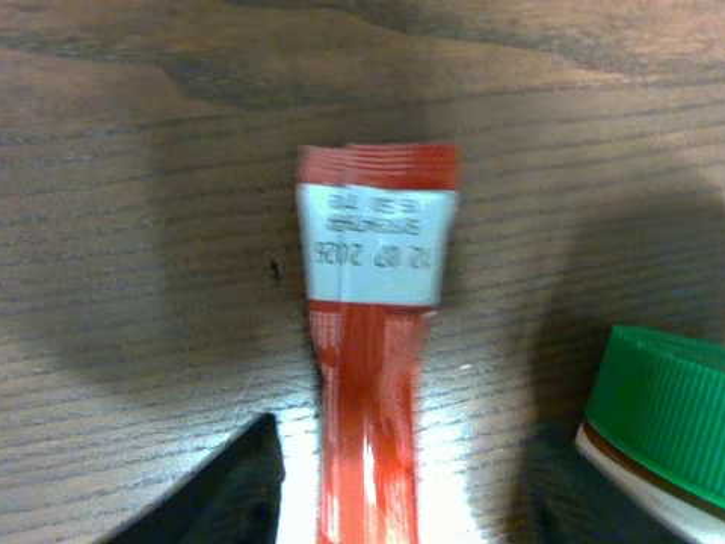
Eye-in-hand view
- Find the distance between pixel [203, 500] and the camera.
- 6.5cm
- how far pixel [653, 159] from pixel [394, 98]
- 7.1cm
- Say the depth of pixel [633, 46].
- 11.8cm
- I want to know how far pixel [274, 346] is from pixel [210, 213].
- 3.4cm
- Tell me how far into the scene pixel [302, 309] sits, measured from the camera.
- 11.8cm
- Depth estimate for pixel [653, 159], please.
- 12.3cm
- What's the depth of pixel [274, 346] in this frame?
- 11.9cm
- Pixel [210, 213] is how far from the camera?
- 11.3cm
